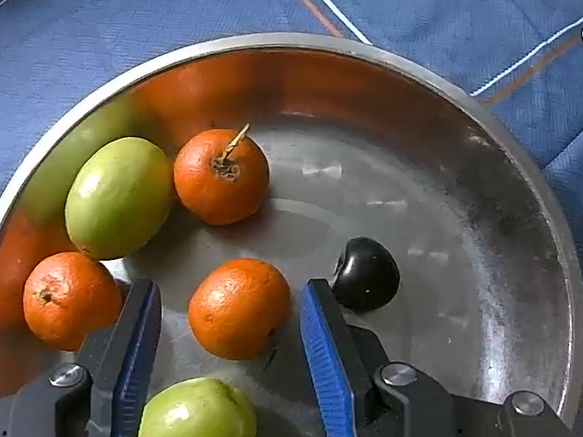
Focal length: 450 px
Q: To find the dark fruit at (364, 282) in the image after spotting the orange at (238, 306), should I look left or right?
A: Right
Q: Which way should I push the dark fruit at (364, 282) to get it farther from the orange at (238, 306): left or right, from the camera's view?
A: Right
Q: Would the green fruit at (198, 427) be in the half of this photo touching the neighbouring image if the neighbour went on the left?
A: Yes
